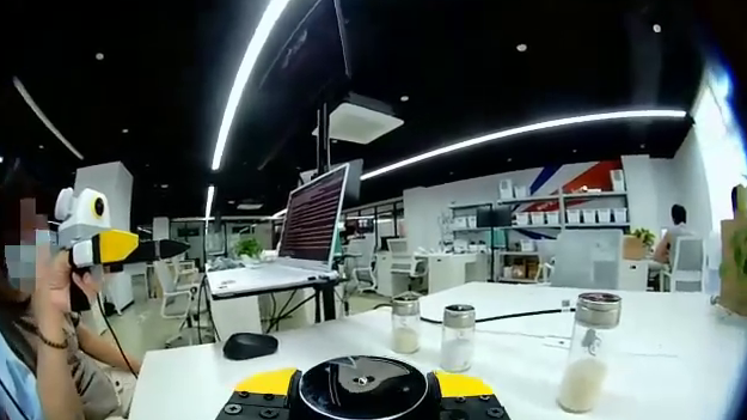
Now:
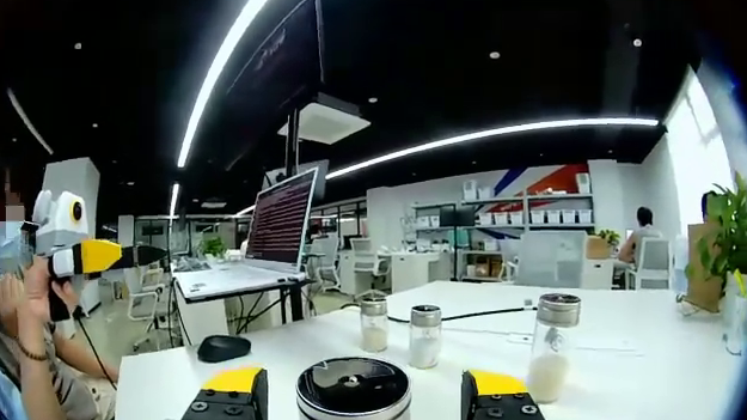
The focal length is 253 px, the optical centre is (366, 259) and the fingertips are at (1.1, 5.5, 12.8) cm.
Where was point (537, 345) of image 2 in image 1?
[574, 348]
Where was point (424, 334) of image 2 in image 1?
[458, 336]
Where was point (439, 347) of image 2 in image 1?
[472, 350]
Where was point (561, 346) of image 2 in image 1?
[598, 349]
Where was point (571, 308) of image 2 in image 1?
[612, 307]
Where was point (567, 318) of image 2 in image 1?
[607, 319]
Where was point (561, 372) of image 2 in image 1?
[598, 378]
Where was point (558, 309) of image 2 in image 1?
[598, 308]
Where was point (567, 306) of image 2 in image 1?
[607, 306]
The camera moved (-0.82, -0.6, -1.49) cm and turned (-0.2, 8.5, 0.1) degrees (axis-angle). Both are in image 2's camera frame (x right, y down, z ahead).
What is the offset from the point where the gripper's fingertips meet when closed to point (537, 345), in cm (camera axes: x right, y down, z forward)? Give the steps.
Match in image 1: (574, 348)
Lens distortion: too large to triangulate
Estimated depth ≈ 22.4 cm
Right of the camera ≈ 19.2 cm
Down from the camera ≈ 9.7 cm
From the fingertips = (right, down, depth) - fingertips = (19.2, 9.7, 22.4) - (1.1, 5.5, 12.8) = (18.1, 4.2, 9.6) cm
Would the fingertips close on that exact spot? no
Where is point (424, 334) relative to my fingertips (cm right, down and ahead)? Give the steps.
Match in image 1: (458, 336)
Lens distortion: small
Without the rotation = (458, 336) rotated by (0.2, -8.5, -0.1) degrees = (417, 332)
Parallax in x = 417 - 424 = -7 px, too small to triangulate
Estimated depth ≈ 33.8 cm
Right of the camera ≈ 8.3 cm
Down from the camera ≈ 10.6 cm
From the fingertips = (right, down, depth) - fingertips = (8.3, 10.6, 33.8) - (1.1, 5.5, 12.8) = (7.2, 5.1, 21.0) cm
Would the fingertips close on that exact spot? no
